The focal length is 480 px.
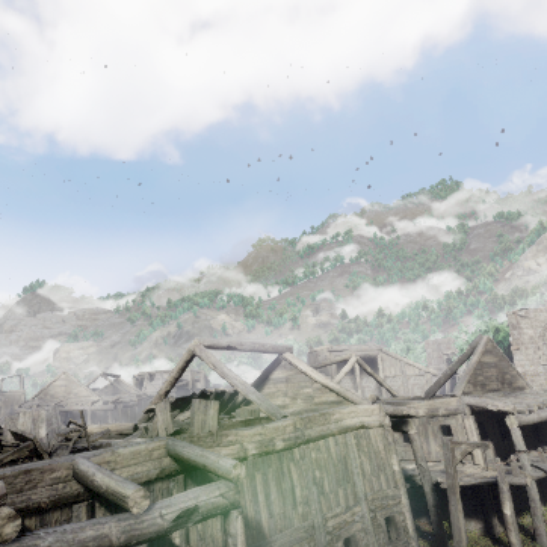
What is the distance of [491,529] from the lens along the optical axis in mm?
21325

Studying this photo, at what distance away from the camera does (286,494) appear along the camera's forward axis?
540 inches

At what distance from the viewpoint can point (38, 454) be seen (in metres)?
10.9

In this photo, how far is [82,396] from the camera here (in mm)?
54798

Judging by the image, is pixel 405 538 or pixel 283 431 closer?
pixel 283 431

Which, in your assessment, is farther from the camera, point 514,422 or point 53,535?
point 514,422

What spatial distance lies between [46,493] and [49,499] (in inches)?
5.2

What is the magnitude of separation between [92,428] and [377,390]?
120ft

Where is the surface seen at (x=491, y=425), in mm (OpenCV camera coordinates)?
(10807, 7726, 24435)

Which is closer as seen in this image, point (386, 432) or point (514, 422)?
point (386, 432)

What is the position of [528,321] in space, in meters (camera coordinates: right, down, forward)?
(20.66, 4.15, 40.38)

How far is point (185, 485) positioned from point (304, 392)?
9.90m

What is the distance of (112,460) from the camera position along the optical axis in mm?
10446

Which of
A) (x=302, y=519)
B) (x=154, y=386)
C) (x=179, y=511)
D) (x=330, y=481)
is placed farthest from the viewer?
(x=154, y=386)

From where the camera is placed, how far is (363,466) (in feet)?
54.0

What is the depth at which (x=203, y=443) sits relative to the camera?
12.2m

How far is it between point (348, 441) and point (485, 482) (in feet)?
27.1

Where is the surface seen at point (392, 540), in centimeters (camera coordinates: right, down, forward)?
(414, 953, 1705)

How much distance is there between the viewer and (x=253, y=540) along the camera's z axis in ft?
40.8

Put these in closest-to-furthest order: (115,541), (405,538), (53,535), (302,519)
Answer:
(53,535)
(115,541)
(302,519)
(405,538)

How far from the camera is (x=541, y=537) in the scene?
65.3ft

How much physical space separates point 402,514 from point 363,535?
2.46m

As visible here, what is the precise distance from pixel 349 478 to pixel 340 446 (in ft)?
3.45
